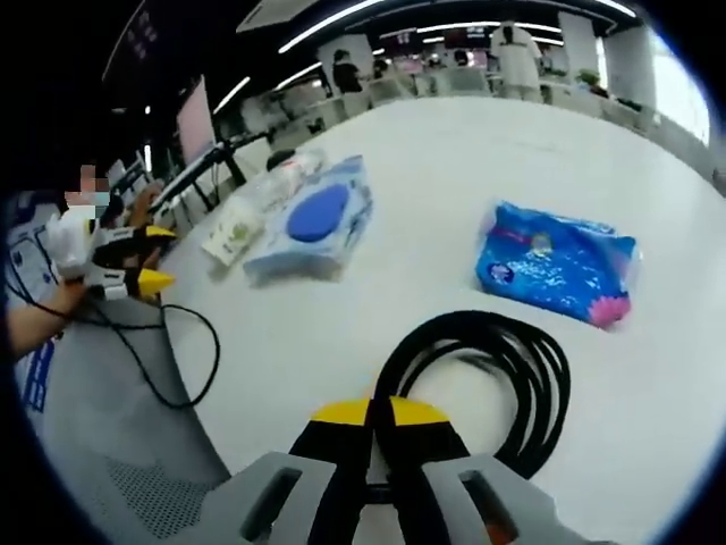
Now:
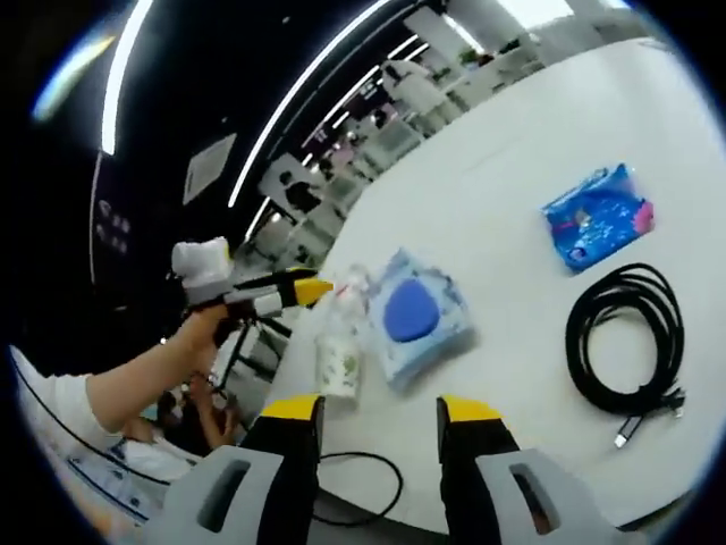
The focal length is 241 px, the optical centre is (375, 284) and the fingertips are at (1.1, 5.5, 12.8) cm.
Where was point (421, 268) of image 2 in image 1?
[359, 182]
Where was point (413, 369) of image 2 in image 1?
[268, 265]
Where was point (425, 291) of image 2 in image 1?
[345, 203]
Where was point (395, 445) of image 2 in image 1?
[225, 327]
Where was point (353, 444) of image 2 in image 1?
[205, 308]
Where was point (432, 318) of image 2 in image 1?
[326, 230]
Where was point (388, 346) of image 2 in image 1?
[277, 233]
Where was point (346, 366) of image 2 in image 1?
[235, 231]
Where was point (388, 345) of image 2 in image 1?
[278, 233]
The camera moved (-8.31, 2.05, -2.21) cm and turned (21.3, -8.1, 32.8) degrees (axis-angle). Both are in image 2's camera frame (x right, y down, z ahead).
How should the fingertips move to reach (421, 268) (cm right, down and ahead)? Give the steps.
Same point in image 1: (359, 182)
Lens distortion: too large to triangulate
Depth by eye ≈ 34.9 cm
Right of the camera = (x - centre x) · depth / focal length = (421 - 375) · 34.9 / 241 = 6.7 cm
Down from the camera = (y - centre y) · depth / focal length = (268 - 284) · 34.9 / 241 = -2.3 cm
From the fingertips = (right, down, depth) - fingertips = (6.7, -2.3, 34.9) - (1.1, 5.5, 12.8) = (5.6, -7.8, 22.1) cm
Would closing now pinch that exact spot? no
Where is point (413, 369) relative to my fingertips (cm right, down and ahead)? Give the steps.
Same point in image 1: (268, 265)
Lens distortion: too large to triangulate
Depth by eye ≈ 23.4 cm
Right of the camera ≈ 3.9 cm
Down from the camera ≈ 8.8 cm
From the fingertips = (right, down, depth) - fingertips = (3.9, 8.8, 23.4) - (1.1, 5.5, 12.8) = (2.8, 3.3, 10.6) cm
Would closing now pinch that exact spot? no
